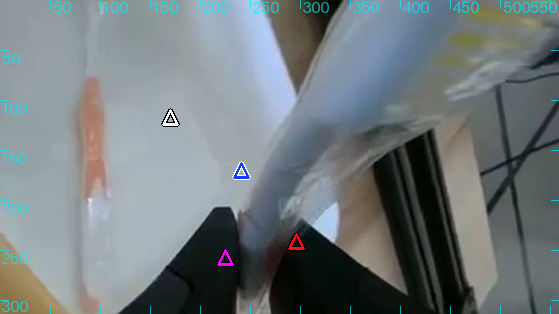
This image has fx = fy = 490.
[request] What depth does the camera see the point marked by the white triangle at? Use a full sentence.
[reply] The point marked by the white triangle lies at roughly 0.270 m from the camera.
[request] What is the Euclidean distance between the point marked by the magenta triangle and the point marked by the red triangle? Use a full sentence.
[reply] Measured point to point, the point marked by the magenta triangle and the point marked by the red triangle are 0.015 m apart.
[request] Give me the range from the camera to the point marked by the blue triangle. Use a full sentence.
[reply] From the lens, the point marked by the blue triangle is about 0.306 m away.
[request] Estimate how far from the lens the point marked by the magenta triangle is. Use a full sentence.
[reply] Measured from the camera, the point marked by the magenta triangle is 0.079 m away.
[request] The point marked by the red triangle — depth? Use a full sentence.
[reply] Looking through the camera, the point marked by the red triangle is about 0.088 m away.
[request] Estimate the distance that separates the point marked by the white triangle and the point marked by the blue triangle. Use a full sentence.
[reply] Between the point marked by the white triangle and the point marked by the blue triangle, the distance is 0.060 m.
